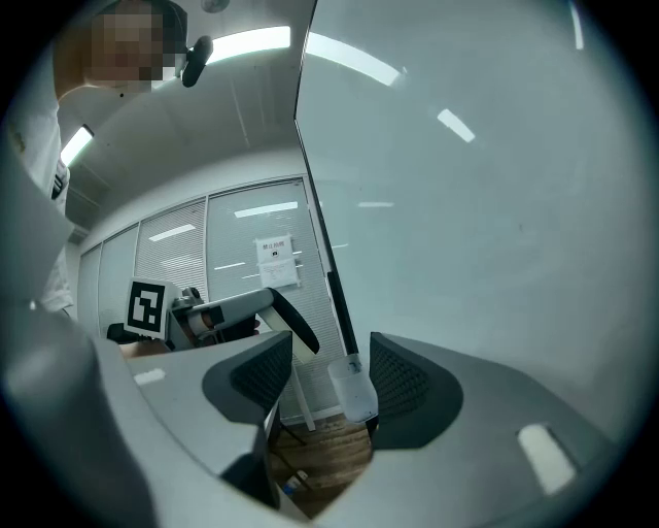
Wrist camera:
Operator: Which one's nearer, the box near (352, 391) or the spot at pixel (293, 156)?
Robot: the box near (352, 391)
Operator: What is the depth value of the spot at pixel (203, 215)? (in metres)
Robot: 1.277 m
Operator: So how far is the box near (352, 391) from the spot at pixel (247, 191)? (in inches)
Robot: 68.7 in
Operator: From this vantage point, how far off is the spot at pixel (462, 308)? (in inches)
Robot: 3.4 in
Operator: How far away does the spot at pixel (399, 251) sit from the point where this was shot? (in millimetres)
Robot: 141 mm
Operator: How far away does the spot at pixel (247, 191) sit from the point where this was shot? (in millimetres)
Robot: 1402 mm
